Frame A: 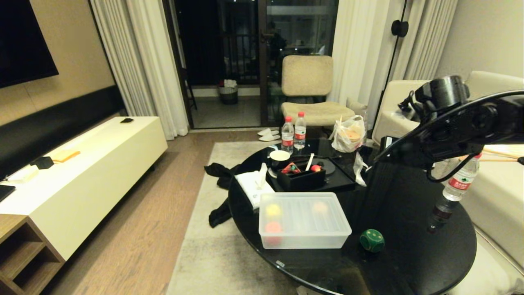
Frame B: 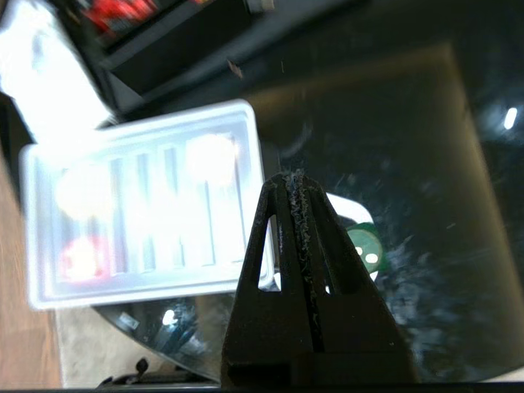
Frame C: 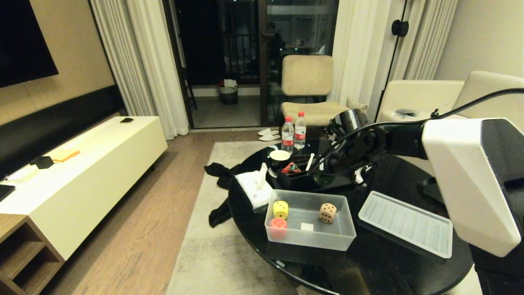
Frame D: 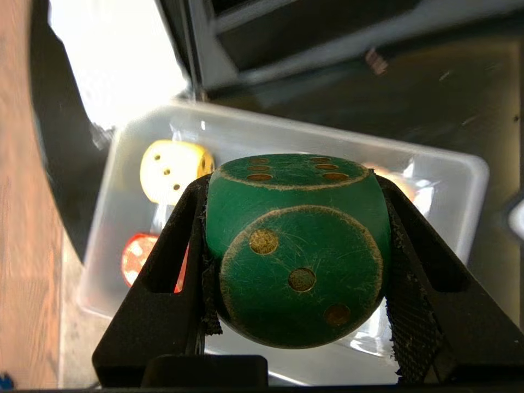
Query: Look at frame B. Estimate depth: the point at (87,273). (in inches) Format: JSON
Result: {"answer_in": 15.7}
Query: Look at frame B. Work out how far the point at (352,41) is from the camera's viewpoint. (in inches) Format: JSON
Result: {"answer_in": 16.2}
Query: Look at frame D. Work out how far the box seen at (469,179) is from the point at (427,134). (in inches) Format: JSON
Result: {"answer_in": 1.9}
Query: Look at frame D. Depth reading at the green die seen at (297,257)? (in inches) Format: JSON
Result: {"answer_in": 3.0}
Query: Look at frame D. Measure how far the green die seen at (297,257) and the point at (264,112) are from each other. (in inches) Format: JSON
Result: {"answer_in": 10.0}
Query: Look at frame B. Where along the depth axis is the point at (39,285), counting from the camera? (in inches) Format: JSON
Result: {"answer_in": 14.7}
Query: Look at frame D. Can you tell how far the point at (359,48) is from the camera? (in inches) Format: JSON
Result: {"answer_in": 11.6}
